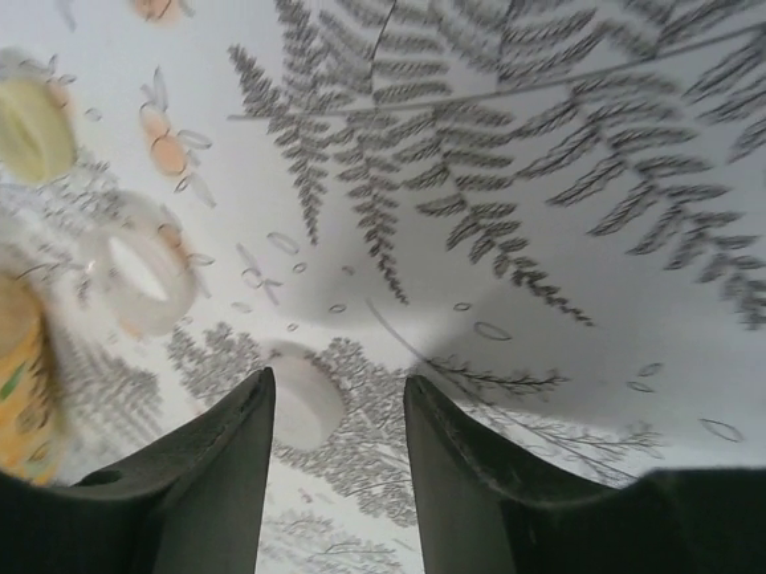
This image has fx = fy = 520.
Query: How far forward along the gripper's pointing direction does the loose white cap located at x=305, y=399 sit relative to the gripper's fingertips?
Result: About 1.4 cm.
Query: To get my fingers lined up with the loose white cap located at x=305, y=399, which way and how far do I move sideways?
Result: 1.2 cm left.
